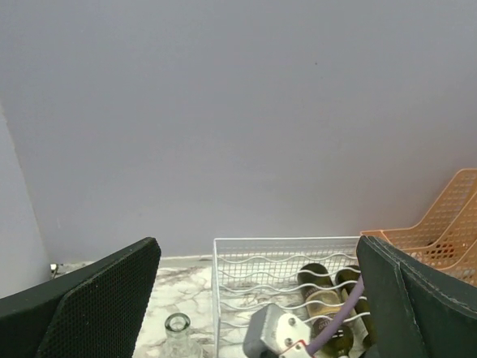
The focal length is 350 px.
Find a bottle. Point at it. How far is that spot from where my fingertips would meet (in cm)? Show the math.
Where the fingertips would meet: at (258, 243), depth ≈ 14.9 cm
Bottle: at (180, 357), depth ≈ 43.9 cm
Forward = object depth − fingertip depth = 43.9 − 14.9 = 29.0 cm
Right of the fingertips ≈ -11.2 cm
Down from the fingertips ≈ 18.0 cm
Straight-line distance = √(forward² + right² + down²) = √(29.0² + (-11.2)² + 18.0²) = 35.9 cm
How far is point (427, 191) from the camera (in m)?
0.939
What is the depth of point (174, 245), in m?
0.864
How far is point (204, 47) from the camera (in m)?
0.635
